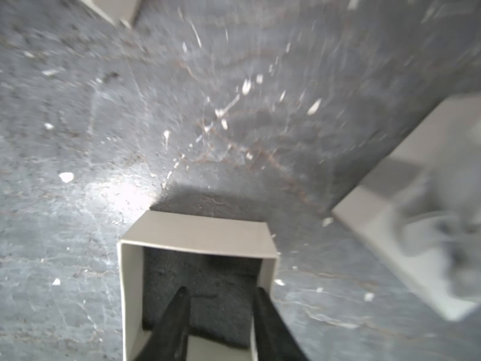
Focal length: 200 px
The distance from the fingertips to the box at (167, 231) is 4.4 cm.
